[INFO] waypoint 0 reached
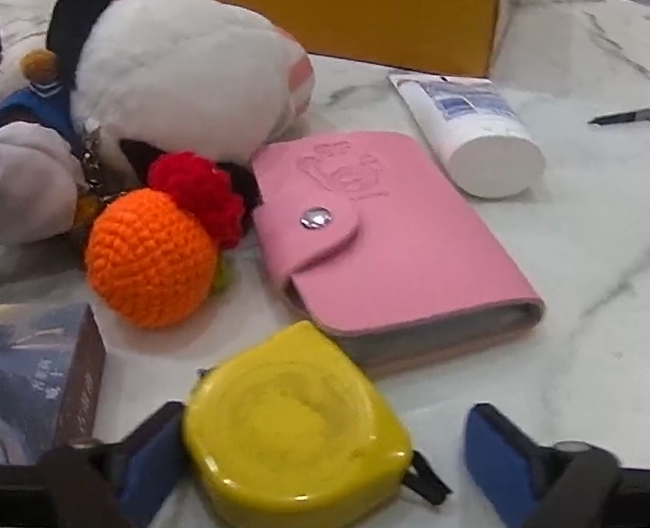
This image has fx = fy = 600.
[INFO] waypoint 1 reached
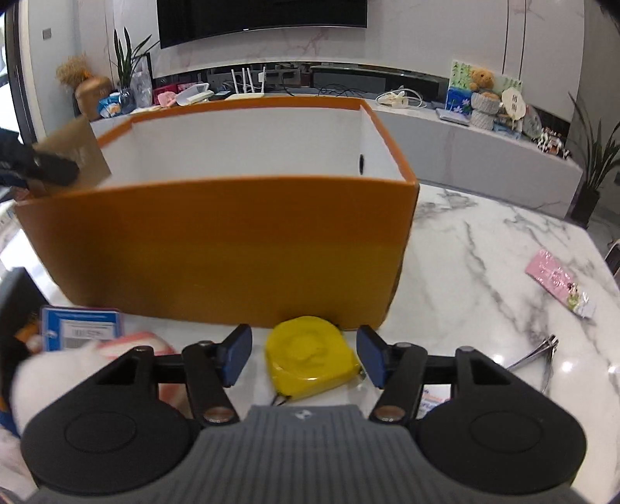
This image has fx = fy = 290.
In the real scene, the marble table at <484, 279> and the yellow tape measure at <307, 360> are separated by 192 millimetres, point to point.
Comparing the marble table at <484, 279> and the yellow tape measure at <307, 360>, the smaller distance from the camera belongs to the yellow tape measure.
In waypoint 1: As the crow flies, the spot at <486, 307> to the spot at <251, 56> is 1645 millimetres.
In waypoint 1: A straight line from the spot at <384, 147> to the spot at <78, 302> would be 289 millimetres long.
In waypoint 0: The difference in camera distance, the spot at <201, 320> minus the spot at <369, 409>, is 64 millimetres.
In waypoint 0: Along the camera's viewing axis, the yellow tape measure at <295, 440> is 125 millimetres out.
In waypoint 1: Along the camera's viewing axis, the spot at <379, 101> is 1191 millimetres out.
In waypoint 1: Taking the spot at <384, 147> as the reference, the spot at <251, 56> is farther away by 1107 millimetres.
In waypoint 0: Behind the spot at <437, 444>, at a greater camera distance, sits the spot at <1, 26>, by 282 millimetres.
